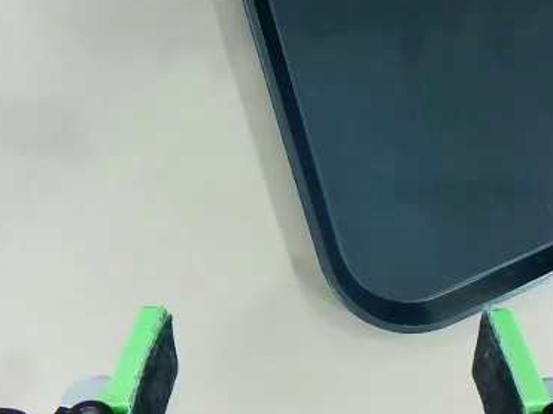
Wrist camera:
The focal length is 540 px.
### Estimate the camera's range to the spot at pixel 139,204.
26.4 centimetres or so.

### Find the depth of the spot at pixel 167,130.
Estimated at 26.1 centimetres.

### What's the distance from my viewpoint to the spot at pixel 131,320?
It's about 27.1 centimetres away.

